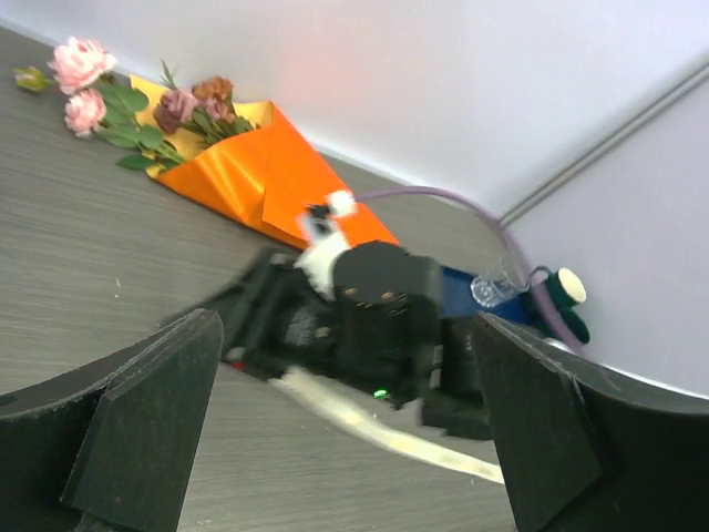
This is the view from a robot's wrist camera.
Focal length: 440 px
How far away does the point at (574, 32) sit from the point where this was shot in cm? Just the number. 74.9
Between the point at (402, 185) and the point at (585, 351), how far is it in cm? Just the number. 53.3
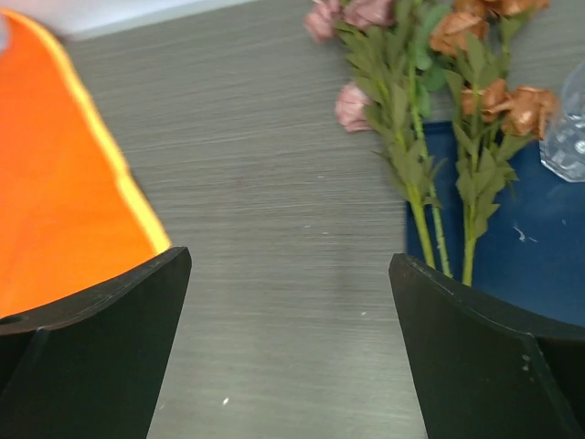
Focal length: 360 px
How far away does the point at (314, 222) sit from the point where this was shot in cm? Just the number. 38.3
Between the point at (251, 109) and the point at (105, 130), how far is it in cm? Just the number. 23.1
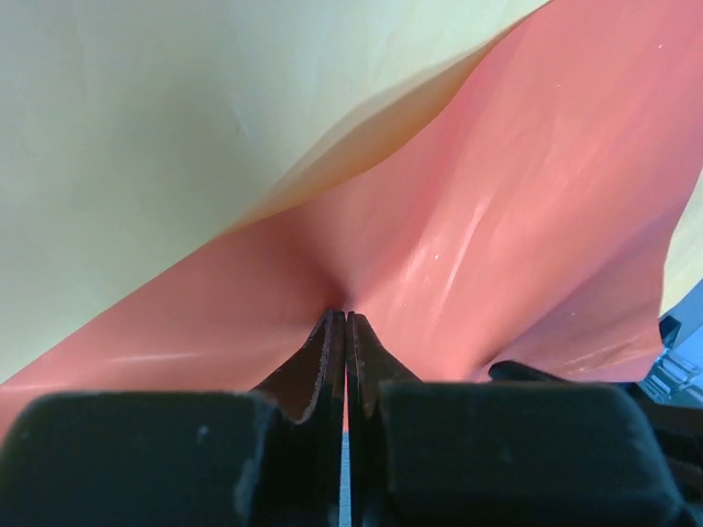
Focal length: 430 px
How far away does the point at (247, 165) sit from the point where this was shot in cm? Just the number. 10.0
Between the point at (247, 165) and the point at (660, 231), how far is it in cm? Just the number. 29.8
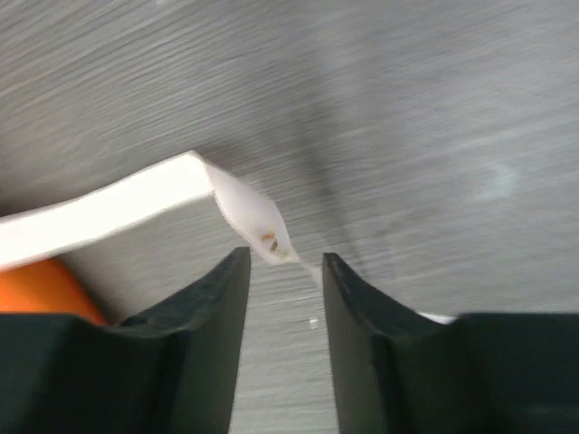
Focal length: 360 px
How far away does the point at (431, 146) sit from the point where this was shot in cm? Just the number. 17.1
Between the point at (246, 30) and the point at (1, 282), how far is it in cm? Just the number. 19.2
